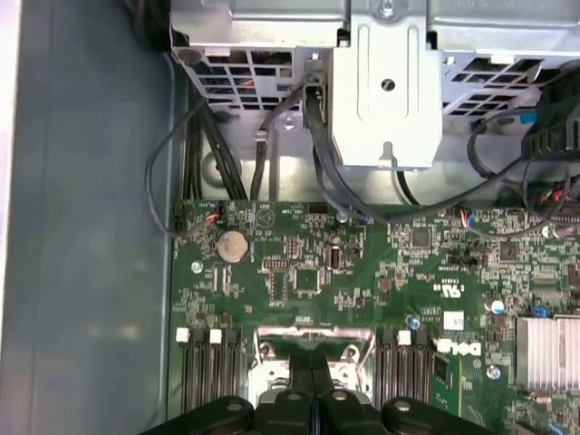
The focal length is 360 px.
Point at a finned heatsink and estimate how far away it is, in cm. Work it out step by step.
Position in the image: (548, 349)
Edge pixels: (548, 319), (548, 389)
Apparent size = 389 - 319 = 70 px
Real size ≈ 4.4 cm
Distance from the camera = focal length * real size / apparent size = 360 * 4.4 / 70 = 22.6 cm
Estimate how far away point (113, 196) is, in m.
0.16
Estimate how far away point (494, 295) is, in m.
0.23
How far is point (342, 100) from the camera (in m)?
0.16
